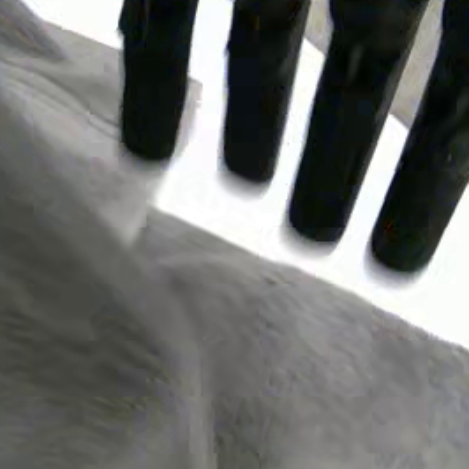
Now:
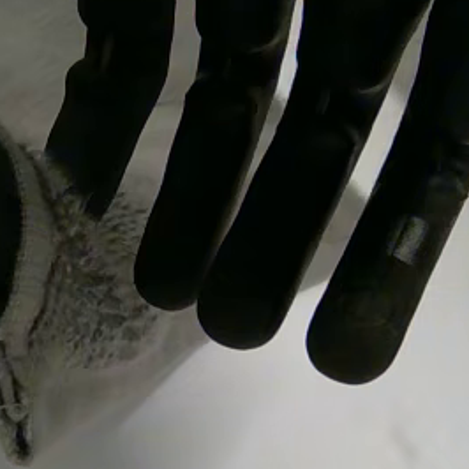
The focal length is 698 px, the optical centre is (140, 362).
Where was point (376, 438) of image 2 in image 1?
out of view
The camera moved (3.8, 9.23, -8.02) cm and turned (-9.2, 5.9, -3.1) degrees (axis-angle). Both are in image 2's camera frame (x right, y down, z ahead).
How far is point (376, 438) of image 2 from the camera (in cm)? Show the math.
Same point in image 1: out of view, so can't triangulate
Estimated depth ≈ 32.1 cm
